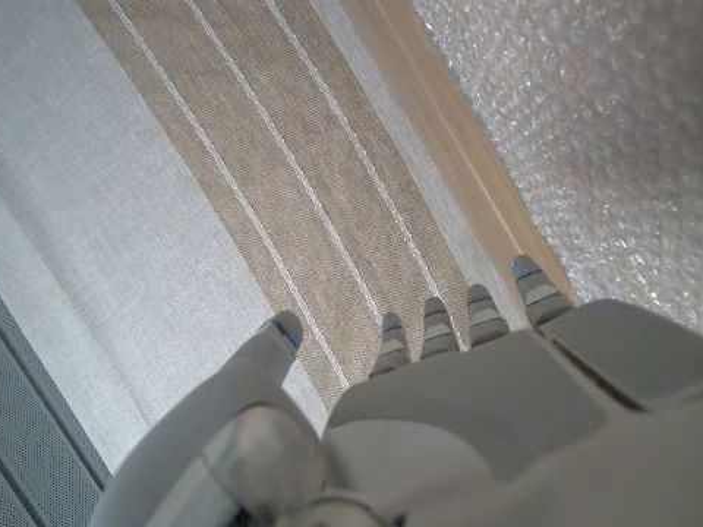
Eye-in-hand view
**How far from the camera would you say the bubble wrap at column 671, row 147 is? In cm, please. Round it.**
12cm

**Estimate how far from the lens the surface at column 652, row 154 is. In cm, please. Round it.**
13cm

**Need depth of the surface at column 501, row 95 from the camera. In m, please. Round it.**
0.22m

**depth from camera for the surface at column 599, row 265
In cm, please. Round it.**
22cm

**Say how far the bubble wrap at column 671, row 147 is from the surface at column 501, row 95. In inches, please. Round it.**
5in

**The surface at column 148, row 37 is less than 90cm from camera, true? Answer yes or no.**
Yes

